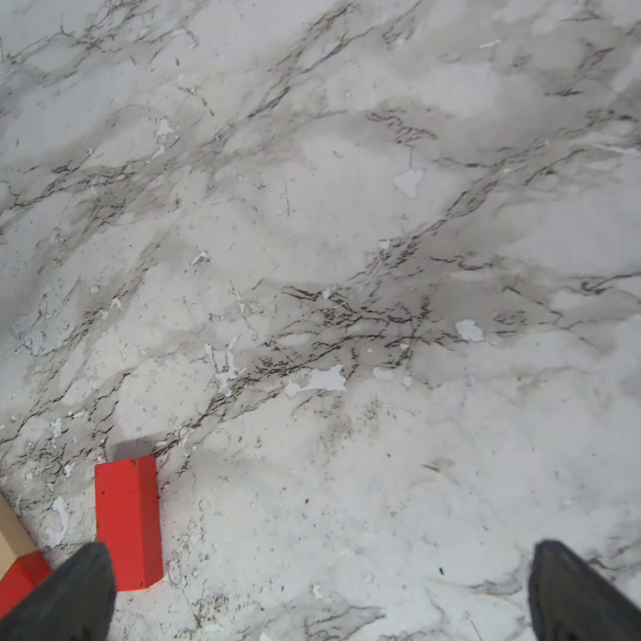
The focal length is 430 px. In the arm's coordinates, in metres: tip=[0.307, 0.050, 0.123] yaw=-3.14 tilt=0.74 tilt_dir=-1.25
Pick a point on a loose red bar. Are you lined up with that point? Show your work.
Loose red bar: pixel (127, 522)
Where the gripper would land if lowered vertically: (379, 497)
Error right in the image ≈ -0.129 m
Error up in the image ≈ -0.016 m
Image right, in the arm's axes = (cos(yaw), sin(yaw)) = (cos(-3.14), sin(-3.14)) = (-1.000, -0.002)
Image up, in the arm's axes = (-sin(yaw), cos(yaw)) = (0.002, -1.000)
Move = error right × image right + error up × image up = -0.129 × (-1.000, -0.002) + (-0.016) × (0.002, -1.000) = (0.129, 0.016) m
Goal = tip + move = (0.307, 0.050) + (0.129, 0.016) = (0.436, 0.066) m
Distance to move = √(0.129² + 0.016²) = 0.130 m
Lined up (within 0.02 m)? 0.130 ≥ 0.02, so no
